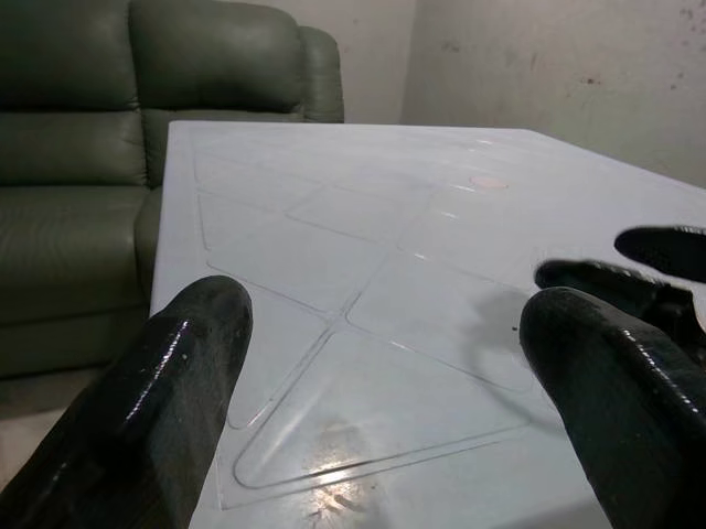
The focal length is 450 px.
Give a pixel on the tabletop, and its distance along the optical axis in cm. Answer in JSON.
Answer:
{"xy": [365, 254], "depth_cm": 34.8}

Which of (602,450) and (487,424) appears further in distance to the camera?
(487,424)

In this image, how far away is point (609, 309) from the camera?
8.4cm

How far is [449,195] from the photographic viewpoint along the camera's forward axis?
1.684 feet

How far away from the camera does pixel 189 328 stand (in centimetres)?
7.3

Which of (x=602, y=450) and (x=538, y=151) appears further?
(x=538, y=151)

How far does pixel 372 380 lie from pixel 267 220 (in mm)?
215

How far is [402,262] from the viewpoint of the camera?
33.9 centimetres

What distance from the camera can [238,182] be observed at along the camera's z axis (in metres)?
0.485

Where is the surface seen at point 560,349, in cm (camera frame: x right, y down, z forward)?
(3.9, 1.7, 8.7)

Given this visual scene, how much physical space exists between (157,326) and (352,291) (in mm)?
222

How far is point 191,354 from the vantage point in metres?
0.070

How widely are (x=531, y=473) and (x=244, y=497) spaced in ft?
0.361

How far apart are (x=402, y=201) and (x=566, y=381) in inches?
15.79

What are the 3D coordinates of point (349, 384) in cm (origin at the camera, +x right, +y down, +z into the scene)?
(-0.4, 5.7, 21.4)

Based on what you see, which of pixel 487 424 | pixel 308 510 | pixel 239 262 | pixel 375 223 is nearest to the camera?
pixel 308 510

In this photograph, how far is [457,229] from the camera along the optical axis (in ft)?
1.362

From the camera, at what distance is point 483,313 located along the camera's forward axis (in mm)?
285
